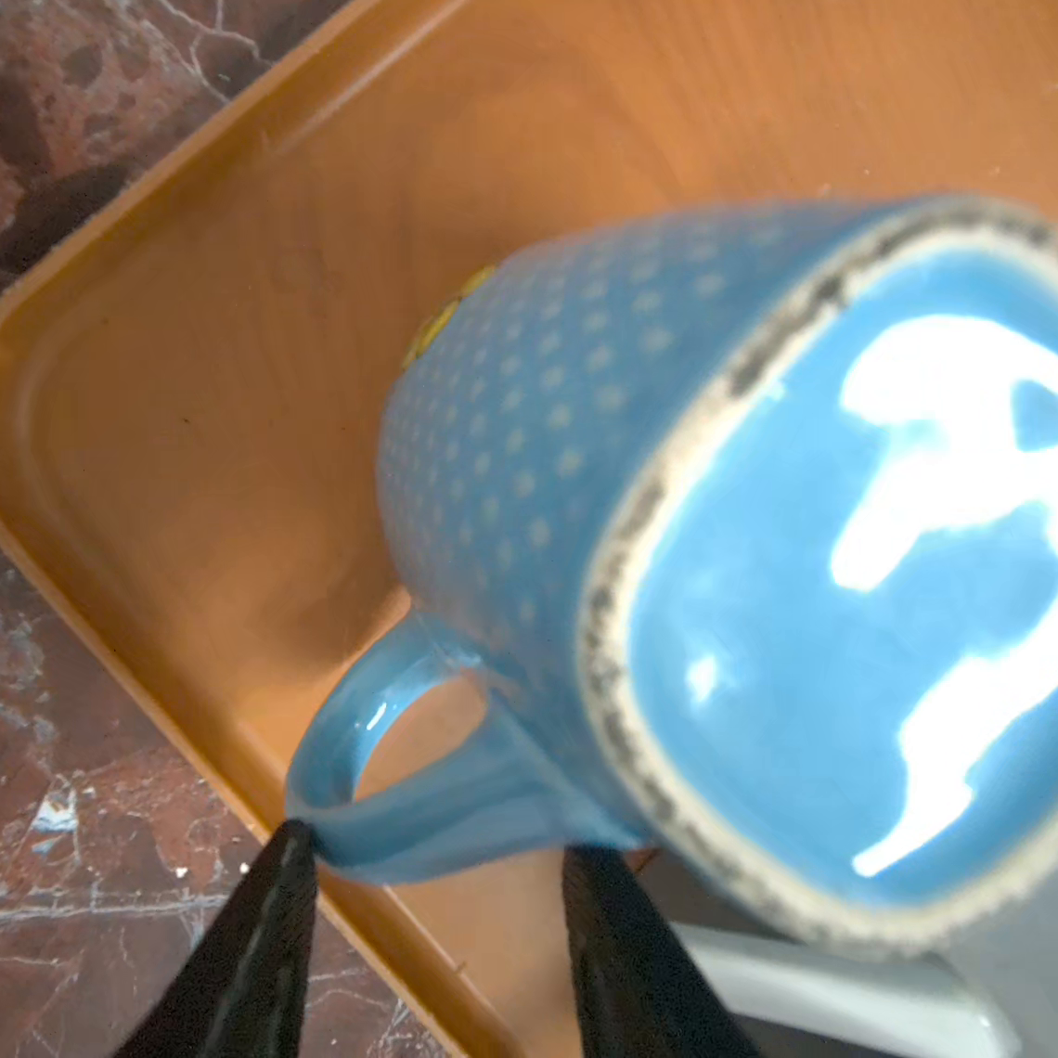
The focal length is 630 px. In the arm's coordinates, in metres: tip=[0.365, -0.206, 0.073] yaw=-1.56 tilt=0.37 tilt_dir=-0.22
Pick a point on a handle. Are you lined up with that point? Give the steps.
Handle: pixel (386, 828)
Spot straight below the gripper: (414, 693)
Gap right in the picture ≈ -0.008 m
Gap up in the picture ≈ 0.013 m (as if seen from straight overhead; perspective puts the point's pixel below the landing spot)
Picture right, in the arm's axes = (cos(yaw), sin(yaw)) = (cos(-1.56), sin(-1.56)) = (0.011, -1.000)
Picture up, in the arm's axes = (-sin(yaw), cos(yaw)) = (1.000, 0.011)
Move = gap right * picture right + gap up * picture up = -0.008 * (0.011, -1.000) + 0.013 * (1.000, 0.011) = (0.013, 0.008) m
Goal = tip + move = (0.365, -0.206) + (0.013, 0.008) = (0.378, -0.198) m
Length of the move = sqrt(0.013^2 + 0.008^2) = 0.015 m
Lined up (within 0.02 m)? 0.015 < 0.02, so yes
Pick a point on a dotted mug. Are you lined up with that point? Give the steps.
Dotted mug: pixel (838, 445)
Spot straight below the gripper: (414, 693)
Gap right in the picture ≈ 0.026 m
Gap up in the picture ≈ 0.060 m
Picture right, in the arm's axes = (cos(yaw), sin(yaw)) = (cos(-1.56), sin(-1.56)) = (0.011, -1.000)
Picture up, in the arm's axes = (-sin(yaw), cos(yaw)) = (1.000, 0.011)
Move = gap right * picture right + gap up * picture up = 0.026 * (0.011, -1.000) + 0.060 * (1.000, 0.011) = (0.060, -0.025) m
Goal = tip + move = (0.365, -0.206) + (0.060, -0.025) = (0.425, -0.231) m
Length of the move = sqrt(0.060^2 + (-0.025)^2) = 0.065 m
Lined up (within 0.02 m)? 0.065 >= 0.02, so no
